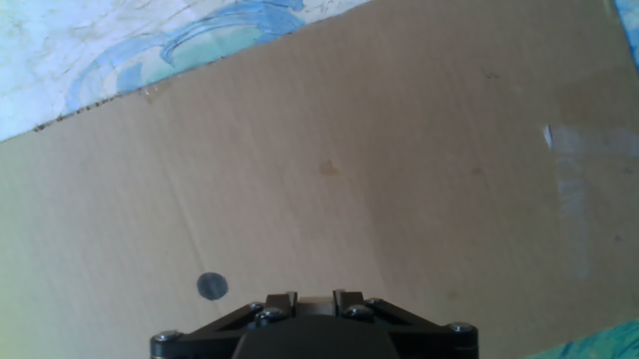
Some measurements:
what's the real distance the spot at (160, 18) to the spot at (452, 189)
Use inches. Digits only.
9.9
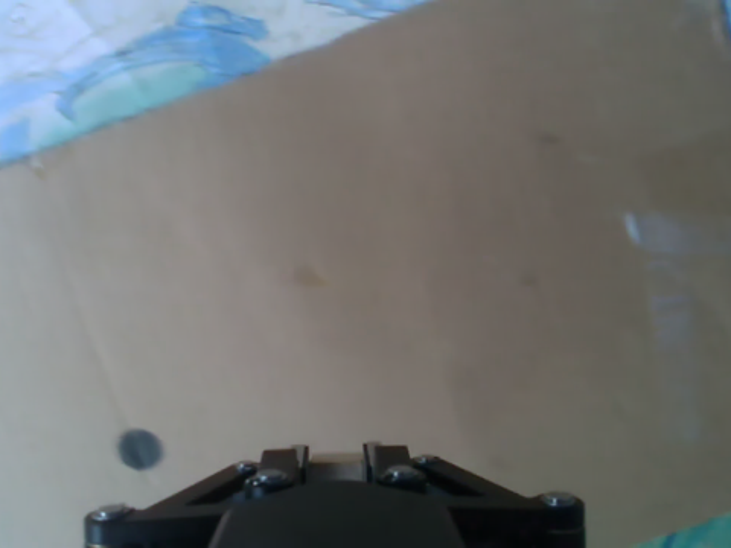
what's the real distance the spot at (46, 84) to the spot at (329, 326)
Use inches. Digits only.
7.4
